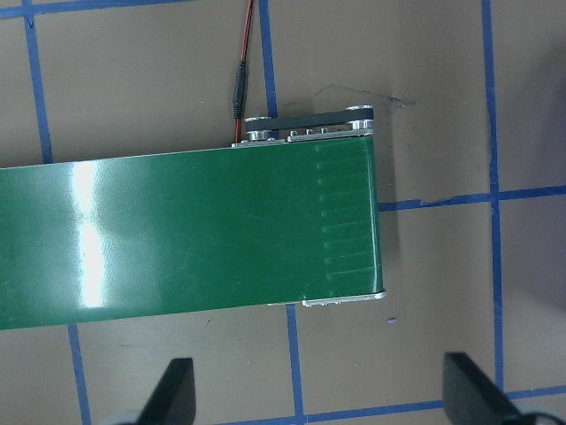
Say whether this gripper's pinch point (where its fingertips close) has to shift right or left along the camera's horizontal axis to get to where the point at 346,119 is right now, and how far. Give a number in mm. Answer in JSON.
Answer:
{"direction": "right", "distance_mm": 43}

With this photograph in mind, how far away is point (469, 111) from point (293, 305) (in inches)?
11.34

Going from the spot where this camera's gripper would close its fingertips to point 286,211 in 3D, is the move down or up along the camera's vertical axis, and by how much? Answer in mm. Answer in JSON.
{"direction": "up", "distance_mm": 59}

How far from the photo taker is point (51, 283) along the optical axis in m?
0.385

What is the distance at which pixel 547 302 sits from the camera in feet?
1.548

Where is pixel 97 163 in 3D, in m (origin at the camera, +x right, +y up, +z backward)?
(-0.176, 0.043, -0.377)

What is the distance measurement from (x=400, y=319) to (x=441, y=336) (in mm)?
54

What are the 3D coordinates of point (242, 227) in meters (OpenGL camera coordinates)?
(-0.043, -0.016, -0.387)

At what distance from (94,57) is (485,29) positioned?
41.4 centimetres

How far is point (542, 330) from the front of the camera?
18.73 inches

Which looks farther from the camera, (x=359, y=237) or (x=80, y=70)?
(x=80, y=70)

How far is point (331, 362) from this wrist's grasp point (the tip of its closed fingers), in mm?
333

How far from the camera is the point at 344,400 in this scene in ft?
1.561

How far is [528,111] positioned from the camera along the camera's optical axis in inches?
17.59

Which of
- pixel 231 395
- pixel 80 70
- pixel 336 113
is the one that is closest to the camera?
pixel 336 113

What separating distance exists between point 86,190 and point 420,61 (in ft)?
1.190

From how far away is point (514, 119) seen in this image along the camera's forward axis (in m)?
0.447

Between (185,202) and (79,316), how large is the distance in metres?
0.149

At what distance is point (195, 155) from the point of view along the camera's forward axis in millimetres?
379

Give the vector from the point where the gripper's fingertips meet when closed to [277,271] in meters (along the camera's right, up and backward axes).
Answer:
(-0.021, 0.001, -0.231)

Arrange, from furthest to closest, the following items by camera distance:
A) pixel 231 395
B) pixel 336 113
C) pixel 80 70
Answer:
pixel 231 395 > pixel 80 70 > pixel 336 113

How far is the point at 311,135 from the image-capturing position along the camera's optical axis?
37.8cm

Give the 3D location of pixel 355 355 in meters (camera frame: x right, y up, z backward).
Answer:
(0.078, -0.167, -0.470)

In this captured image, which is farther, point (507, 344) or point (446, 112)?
point (507, 344)

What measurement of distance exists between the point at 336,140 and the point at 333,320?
0.209 meters

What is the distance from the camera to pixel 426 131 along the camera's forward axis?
0.445 meters

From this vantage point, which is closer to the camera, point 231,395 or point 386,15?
point 386,15
